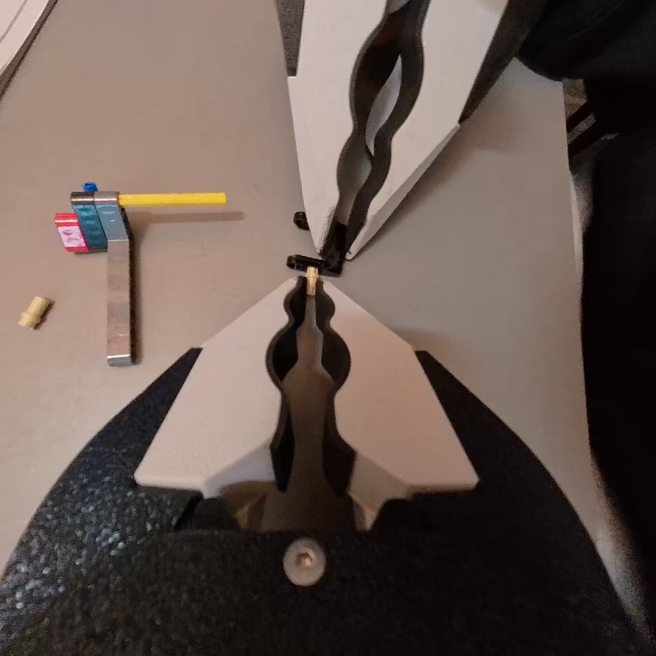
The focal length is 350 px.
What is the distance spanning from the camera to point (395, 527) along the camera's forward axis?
59mm

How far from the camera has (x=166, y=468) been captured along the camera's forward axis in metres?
0.07

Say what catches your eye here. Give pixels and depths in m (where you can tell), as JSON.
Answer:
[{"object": "yellow axle", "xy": [172, 199], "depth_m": 0.131}, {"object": "small tan pin", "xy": [311, 278]}, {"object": "loose tan pin", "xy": [34, 311], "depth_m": 0.124}, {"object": "grey beam", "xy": [119, 301], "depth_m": 0.130}]

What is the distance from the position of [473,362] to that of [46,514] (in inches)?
6.07

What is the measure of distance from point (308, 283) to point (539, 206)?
0.437ft

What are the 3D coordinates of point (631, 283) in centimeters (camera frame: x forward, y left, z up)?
(19.6, -16.0, 2.4)

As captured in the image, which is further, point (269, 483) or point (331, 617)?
point (269, 483)

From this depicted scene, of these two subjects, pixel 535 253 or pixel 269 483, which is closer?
pixel 269 483

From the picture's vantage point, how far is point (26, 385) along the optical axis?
123mm

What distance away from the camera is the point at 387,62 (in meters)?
0.19

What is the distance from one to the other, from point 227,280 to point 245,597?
0.12 meters

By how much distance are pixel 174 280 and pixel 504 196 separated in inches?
6.62

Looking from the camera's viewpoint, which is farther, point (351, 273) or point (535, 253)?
point (535, 253)

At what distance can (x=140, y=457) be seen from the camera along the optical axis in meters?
0.07

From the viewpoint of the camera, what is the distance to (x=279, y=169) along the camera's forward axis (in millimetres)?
164

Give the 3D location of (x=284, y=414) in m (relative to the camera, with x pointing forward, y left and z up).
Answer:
(0.078, 0.010, -0.019)

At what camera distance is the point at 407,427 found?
0.08 meters

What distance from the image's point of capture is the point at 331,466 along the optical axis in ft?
0.26
